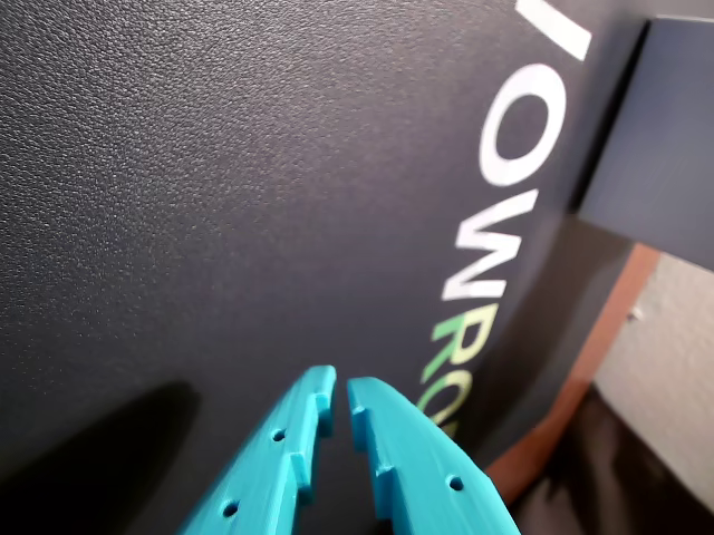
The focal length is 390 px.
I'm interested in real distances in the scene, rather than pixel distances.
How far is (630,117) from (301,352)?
25.9 centimetres

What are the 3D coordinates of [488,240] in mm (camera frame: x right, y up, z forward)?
(93, 30, 222)

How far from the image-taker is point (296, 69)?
0.12 metres

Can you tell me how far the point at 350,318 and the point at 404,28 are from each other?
11.4 cm

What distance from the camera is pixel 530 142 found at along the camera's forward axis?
0.21m

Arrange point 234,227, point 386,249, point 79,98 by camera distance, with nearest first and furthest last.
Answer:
point 79,98 → point 234,227 → point 386,249

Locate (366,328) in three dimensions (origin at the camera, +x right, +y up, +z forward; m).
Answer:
(0.020, -0.017, 0.189)

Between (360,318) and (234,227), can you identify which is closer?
(234,227)

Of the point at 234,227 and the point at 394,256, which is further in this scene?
the point at 394,256

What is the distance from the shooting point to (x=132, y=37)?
0.300 ft

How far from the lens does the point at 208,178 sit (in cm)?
11.5

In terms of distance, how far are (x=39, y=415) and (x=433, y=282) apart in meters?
0.17

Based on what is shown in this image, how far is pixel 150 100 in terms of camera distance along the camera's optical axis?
9.9 cm

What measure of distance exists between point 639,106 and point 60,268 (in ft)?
1.05

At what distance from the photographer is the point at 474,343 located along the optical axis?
268mm

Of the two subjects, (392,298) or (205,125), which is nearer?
(205,125)

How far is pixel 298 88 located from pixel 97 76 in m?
0.06

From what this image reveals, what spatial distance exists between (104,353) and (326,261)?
3.29 inches

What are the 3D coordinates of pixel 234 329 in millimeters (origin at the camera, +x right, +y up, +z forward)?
(-34, -14, 143)

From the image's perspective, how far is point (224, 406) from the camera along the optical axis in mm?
155

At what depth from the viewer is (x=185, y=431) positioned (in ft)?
0.49

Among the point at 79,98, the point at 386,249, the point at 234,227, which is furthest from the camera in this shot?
the point at 386,249

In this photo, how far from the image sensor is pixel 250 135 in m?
0.12
